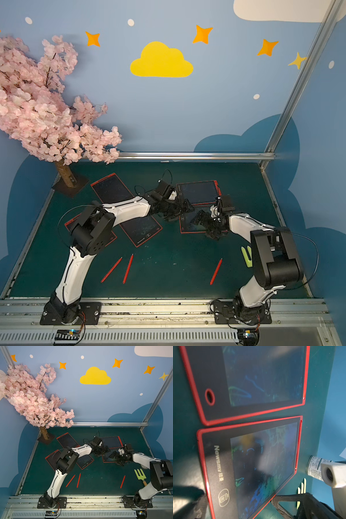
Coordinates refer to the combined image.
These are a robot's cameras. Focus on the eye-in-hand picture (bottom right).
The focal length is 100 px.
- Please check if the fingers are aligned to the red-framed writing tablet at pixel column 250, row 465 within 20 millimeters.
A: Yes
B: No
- A
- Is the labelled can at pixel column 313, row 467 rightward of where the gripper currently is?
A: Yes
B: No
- A
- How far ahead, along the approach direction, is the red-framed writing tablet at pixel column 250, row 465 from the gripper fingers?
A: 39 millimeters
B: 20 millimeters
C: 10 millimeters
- A
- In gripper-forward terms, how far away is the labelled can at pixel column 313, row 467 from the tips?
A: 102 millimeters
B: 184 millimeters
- B
